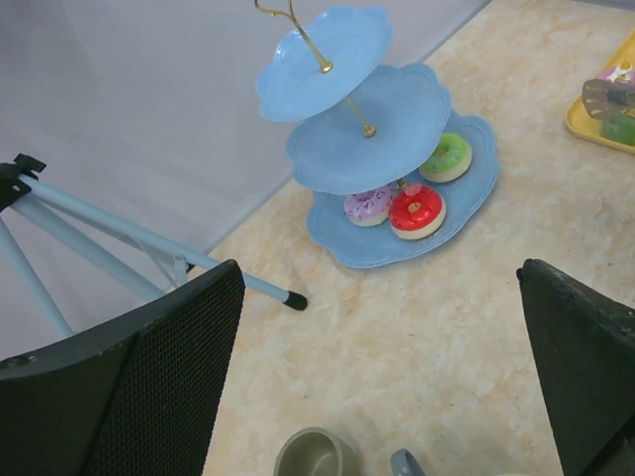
Input: Fingertips to the purple doughnut at pixel [371, 208], what's the distance in centimetres? Round it. Reply in plain English.
Output: The purple doughnut at pixel [371, 208] is 44 cm away.
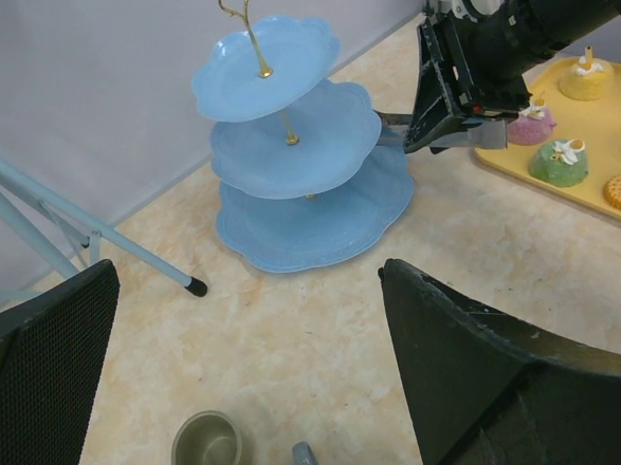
Input: Fingertips to the tray at pixel [293, 235], what's the distance in centimetres? Round it. Reply in plain English.
Output: The tray at pixel [293, 235] is 43 cm away.
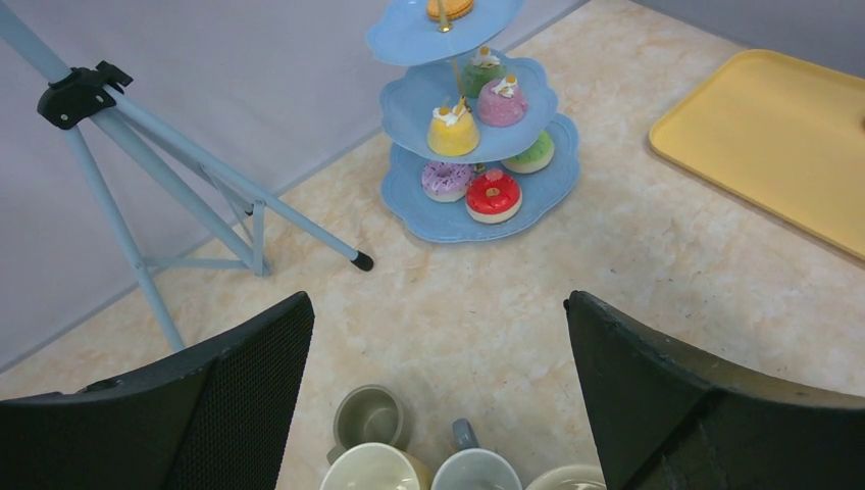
Input: Fingertips to the top tier at pixel [406, 43], what's the distance in centimetres? Round it. Reply in plain English.
Output: The top tier at pixel [406, 43] is 35 cm away.
